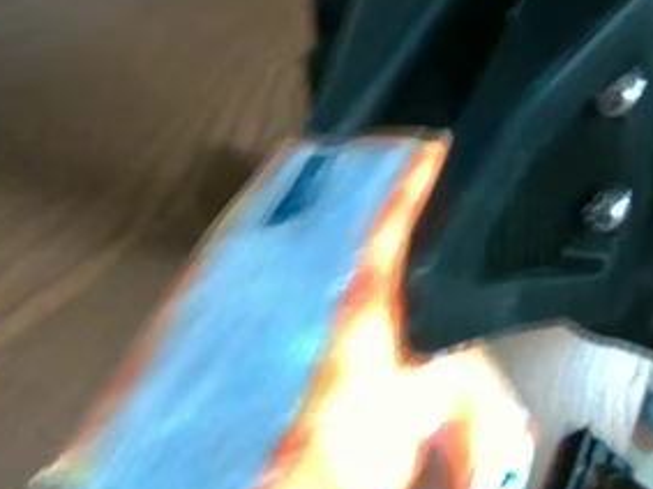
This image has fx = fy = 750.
Tell me how far into the scene the spot at pixel column 354, row 390 sits, measured from the camera. Estimated at 74 millimetres.
If you measured straight from the spot at pixel column 534, row 483 to the spot at pixel column 354, row 390 with a ruler, what would you get? It's about 614 millimetres.
How far are the spot at pixel column 631, row 374 and the spot at pixel column 559, row 204 from each other? roughly 707 millimetres
Let me know the depth of the spot at pixel column 324, row 312. The camera is 74 millimetres from the spot at pixel column 324, row 312.
State how much farther from the camera the spot at pixel column 534, row 483 is than the spot at pixel column 559, row 204. Approximately 506 millimetres.
how far the spot at pixel column 534, row 250 from the spot at pixel column 624, row 236 It comes to 25 millimetres.
is the spot at pixel column 631, row 374 behind the spot at pixel column 534, row 250 depth-wise
(yes/no) Yes.
Give me the depth of the spot at pixel column 624, row 236. 137 millimetres.
